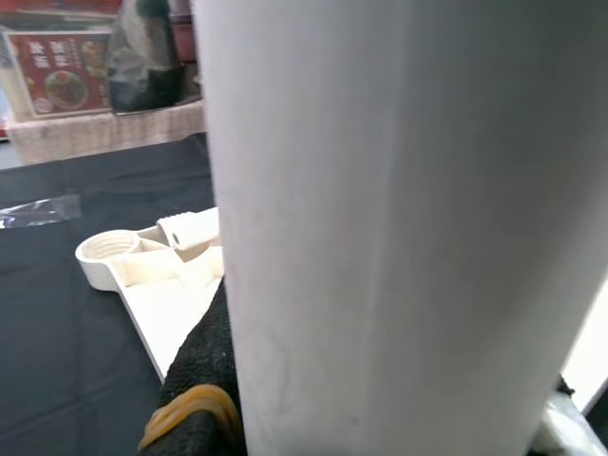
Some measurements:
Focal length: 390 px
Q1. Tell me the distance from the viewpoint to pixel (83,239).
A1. 41.6 cm.

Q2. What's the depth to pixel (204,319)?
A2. 7.7 cm.

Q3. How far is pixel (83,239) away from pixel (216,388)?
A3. 41.9 cm.

